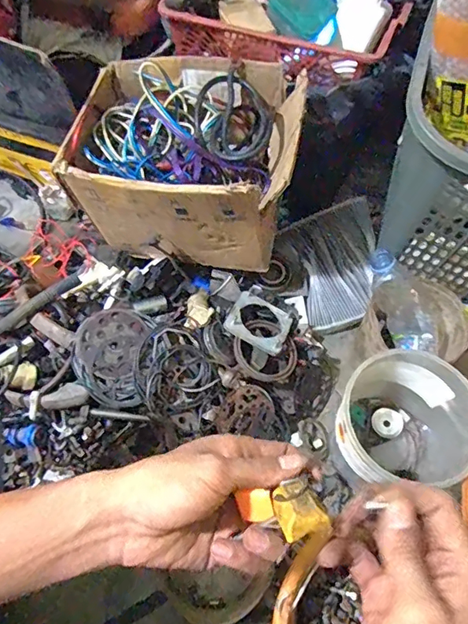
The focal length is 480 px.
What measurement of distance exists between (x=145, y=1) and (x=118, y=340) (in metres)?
0.52

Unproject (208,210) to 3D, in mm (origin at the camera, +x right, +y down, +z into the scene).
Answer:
(-32, -131, 625)

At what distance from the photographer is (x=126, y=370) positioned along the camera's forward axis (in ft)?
2.16

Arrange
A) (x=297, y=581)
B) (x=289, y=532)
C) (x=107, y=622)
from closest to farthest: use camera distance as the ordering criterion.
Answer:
(x=289, y=532) < (x=297, y=581) < (x=107, y=622)

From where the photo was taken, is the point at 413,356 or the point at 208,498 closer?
the point at 208,498

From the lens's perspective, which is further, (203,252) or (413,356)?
(203,252)

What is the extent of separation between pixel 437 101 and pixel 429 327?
316mm

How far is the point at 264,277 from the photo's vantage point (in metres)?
0.83

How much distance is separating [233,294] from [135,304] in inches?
6.03

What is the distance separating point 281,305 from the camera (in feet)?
2.67

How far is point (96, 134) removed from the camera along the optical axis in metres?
0.70

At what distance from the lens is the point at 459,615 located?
25.2cm

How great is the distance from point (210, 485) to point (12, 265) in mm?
616

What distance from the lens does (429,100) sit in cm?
64.3

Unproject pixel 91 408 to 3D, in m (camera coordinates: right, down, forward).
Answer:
(-0.194, 0.131, 0.661)

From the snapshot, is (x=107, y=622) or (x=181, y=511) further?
(x=107, y=622)

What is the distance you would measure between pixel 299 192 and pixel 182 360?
346 mm

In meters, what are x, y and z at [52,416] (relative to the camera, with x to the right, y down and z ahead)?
(-0.247, 0.142, 0.661)

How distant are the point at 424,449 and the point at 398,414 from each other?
0.06 metres

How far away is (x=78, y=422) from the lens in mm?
664

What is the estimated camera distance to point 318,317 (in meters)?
0.81

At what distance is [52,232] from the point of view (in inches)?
33.99

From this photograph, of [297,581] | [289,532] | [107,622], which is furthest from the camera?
[107,622]
